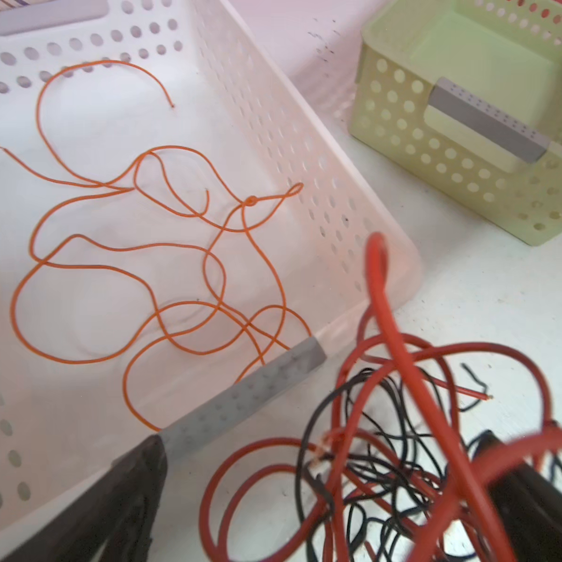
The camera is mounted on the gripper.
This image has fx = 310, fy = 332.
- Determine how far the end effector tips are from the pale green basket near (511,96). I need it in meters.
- 0.405 meters
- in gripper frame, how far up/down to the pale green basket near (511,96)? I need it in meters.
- up 0.098 meters
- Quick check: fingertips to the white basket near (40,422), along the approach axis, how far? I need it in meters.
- 0.058 meters
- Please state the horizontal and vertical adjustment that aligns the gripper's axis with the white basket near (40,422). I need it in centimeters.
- left 14.8 centimeters, down 5.3 centimeters
